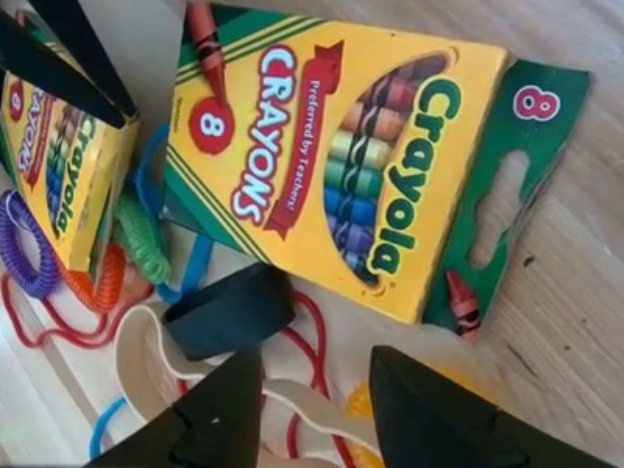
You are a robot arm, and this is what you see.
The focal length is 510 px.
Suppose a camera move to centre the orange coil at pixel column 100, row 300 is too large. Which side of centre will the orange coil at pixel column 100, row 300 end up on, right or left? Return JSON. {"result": "right"}
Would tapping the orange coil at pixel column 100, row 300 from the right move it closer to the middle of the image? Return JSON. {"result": "no"}
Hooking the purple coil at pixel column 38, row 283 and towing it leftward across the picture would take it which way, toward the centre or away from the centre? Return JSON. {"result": "away from the centre"}
